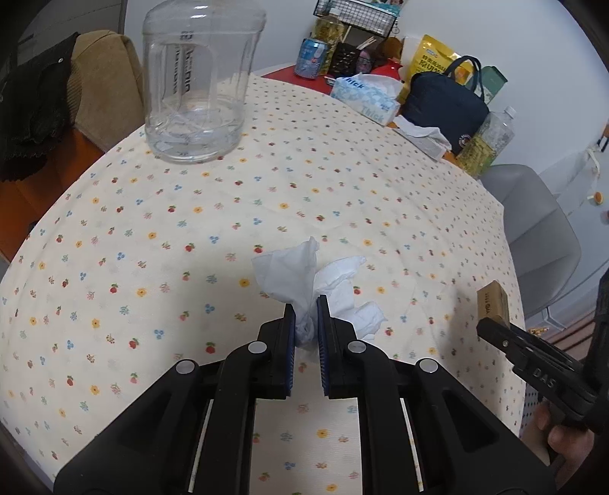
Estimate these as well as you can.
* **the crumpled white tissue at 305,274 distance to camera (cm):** 12.2
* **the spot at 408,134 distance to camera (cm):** 45.3
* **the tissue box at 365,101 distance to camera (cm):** 39.7
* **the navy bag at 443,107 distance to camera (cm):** 44.6
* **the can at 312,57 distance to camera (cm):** 44.5
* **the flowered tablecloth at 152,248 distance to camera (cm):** 16.0
